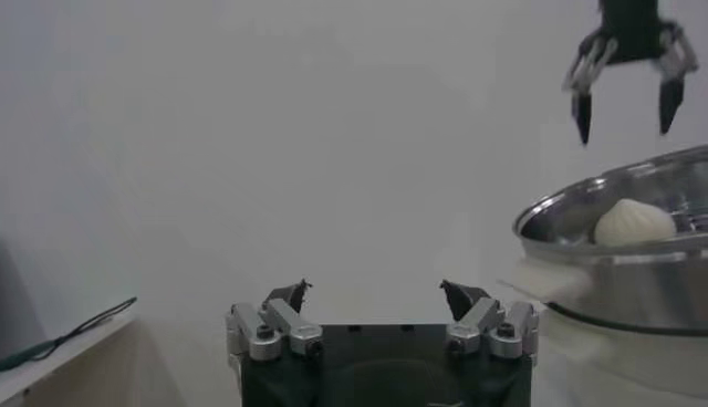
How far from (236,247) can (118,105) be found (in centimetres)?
34.5

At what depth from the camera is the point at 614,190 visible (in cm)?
46.6

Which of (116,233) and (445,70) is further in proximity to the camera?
(116,233)

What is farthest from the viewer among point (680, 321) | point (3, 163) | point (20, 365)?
point (3, 163)

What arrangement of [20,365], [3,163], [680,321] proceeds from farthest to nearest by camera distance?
[3,163]
[20,365]
[680,321]

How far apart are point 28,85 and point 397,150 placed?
70.9 centimetres

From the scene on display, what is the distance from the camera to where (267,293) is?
714 mm

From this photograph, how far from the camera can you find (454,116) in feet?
2.15

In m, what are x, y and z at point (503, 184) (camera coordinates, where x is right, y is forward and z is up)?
(0.274, 0.672, 0.039)

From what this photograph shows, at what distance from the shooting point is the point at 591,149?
666 millimetres

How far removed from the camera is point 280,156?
2.221 feet

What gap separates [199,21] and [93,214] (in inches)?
16.68

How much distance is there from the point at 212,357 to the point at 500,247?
0.61m

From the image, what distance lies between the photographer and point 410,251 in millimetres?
694

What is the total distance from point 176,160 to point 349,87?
0.35 m

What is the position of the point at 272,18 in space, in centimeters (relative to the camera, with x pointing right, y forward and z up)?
(-14.8, 64.6, 33.3)

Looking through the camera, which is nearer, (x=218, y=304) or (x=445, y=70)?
(x=445, y=70)

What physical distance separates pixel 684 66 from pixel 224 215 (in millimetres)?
689

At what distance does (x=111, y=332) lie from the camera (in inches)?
26.60

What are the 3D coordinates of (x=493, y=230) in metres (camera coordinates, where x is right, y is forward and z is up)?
(0.260, 0.685, -0.048)

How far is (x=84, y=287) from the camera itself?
2.390 ft

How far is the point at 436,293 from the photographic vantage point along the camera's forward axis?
70.5 centimetres
